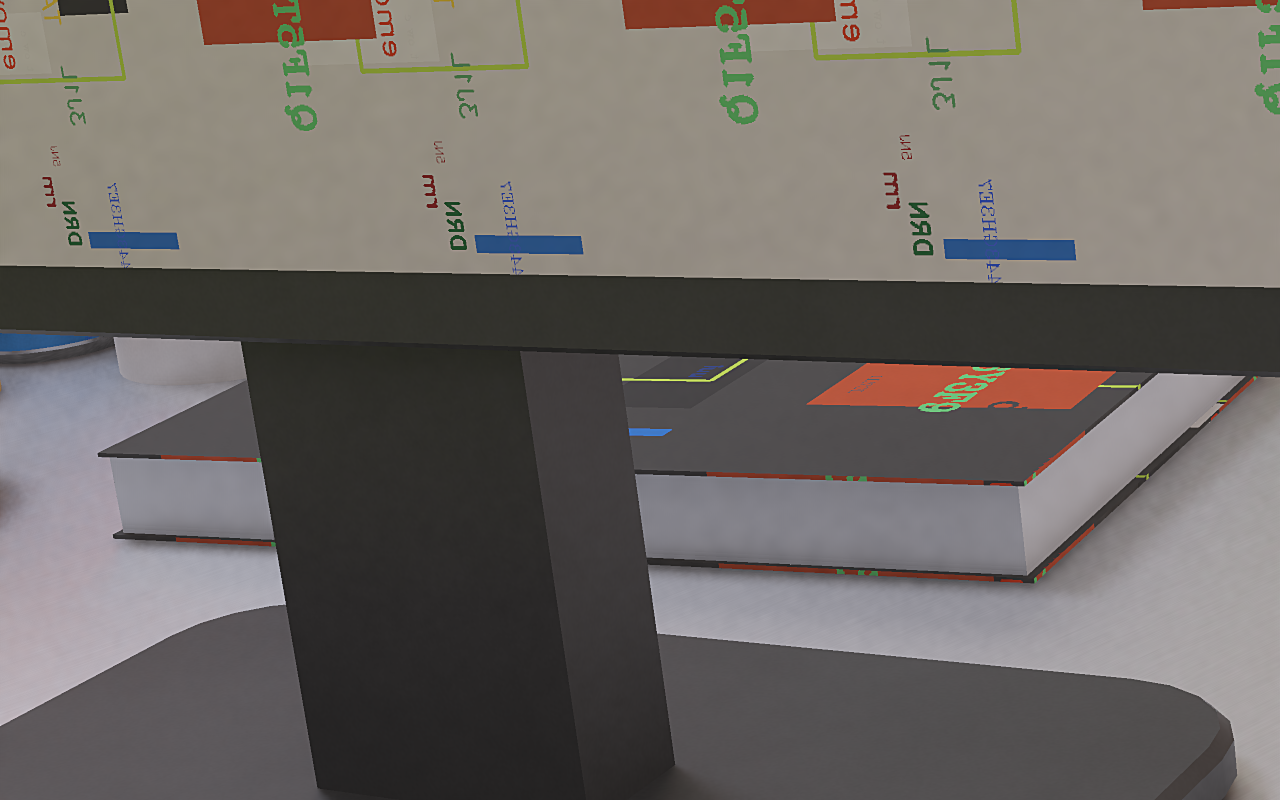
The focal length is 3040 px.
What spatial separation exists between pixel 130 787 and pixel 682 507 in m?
0.148

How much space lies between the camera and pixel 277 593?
641 mm

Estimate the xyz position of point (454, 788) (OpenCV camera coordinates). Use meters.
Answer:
(-0.030, 0.062, 0.487)

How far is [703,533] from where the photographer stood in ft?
2.031

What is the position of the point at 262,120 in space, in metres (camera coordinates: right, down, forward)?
(-0.056, -0.042, 0.454)

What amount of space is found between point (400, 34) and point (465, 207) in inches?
1.04

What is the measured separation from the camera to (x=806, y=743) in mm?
494

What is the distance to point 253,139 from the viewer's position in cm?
45.6

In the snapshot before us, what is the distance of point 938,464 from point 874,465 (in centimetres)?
1.3

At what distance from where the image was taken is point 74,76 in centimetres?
47.3

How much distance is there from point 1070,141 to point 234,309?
0.147 metres

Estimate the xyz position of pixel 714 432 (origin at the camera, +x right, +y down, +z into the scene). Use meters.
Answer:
(0.016, 0.007, 0.639)

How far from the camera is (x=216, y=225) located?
0.466 metres

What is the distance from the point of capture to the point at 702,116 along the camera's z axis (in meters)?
0.411

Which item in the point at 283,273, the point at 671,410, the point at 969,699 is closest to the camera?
the point at 283,273

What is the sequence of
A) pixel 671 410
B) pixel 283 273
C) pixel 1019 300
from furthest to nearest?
pixel 671 410, pixel 283 273, pixel 1019 300

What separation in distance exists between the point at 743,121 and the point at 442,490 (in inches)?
3.62

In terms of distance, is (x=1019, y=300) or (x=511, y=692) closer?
(x=1019, y=300)

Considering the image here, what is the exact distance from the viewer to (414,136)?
0.439 m

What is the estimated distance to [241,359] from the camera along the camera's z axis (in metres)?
0.826

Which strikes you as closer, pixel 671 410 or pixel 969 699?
pixel 969 699

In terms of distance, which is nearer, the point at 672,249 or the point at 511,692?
the point at 672,249

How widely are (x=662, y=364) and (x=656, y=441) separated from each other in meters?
0.064
